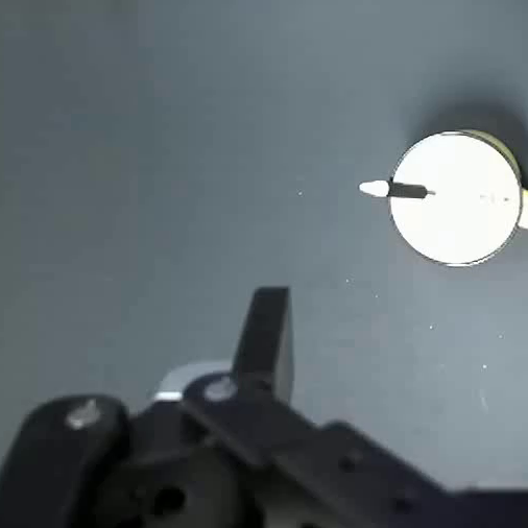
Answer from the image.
object width the cup at 459,223 (millimetres):
97
the cup at 459,223 z-depth (millimetres):
547
